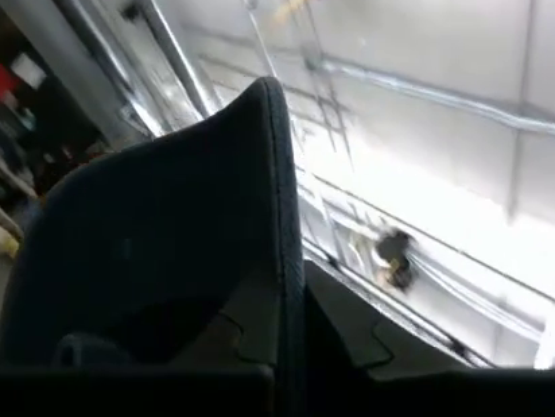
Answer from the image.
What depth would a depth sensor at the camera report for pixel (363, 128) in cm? 368
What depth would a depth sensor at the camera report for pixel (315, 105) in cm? 394
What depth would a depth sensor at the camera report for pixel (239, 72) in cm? 453
